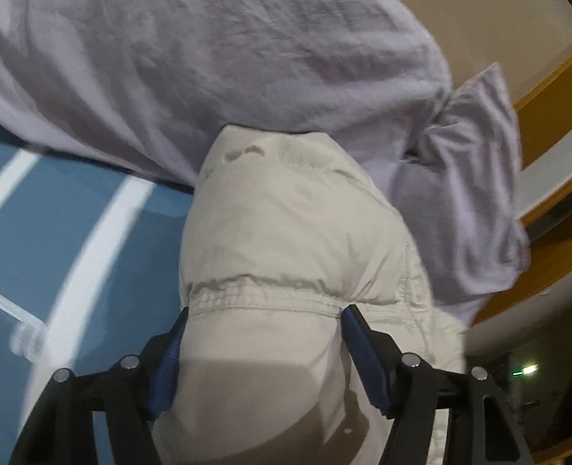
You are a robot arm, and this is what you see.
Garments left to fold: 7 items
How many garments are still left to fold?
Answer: There are 7 items left to fold.
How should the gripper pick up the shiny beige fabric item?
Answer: Pinch a fold of the fabric gently and lift slowly so it doesn't snag or tear.
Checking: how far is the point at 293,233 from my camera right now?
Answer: 12.2 centimetres
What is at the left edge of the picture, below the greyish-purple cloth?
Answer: Blue fabric with white stripes
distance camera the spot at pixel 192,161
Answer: 21.7 centimetres
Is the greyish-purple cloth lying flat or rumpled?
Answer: It is rumpled, with loose folds and wrinkles.
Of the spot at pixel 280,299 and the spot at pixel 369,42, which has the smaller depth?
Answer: The spot at pixel 280,299
